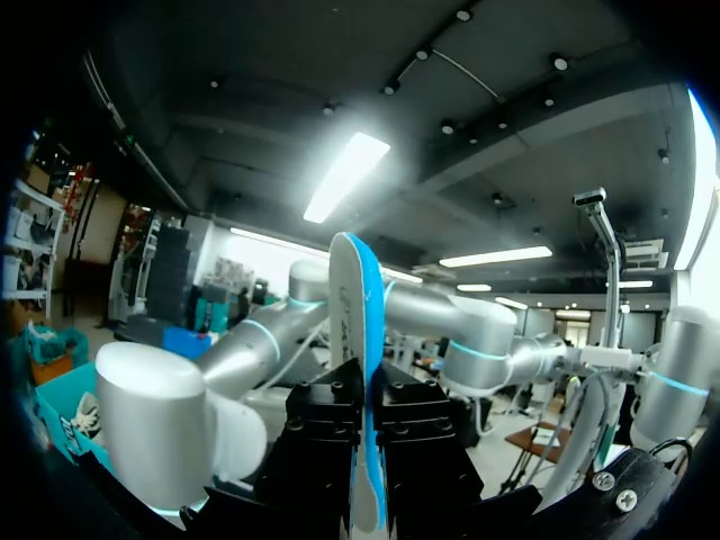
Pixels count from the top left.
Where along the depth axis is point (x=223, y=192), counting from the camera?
Approx. 4.03 m.

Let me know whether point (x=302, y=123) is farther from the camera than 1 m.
Yes.

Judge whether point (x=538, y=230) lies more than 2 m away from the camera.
Yes.

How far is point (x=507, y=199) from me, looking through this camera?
Approx. 2.57 m.

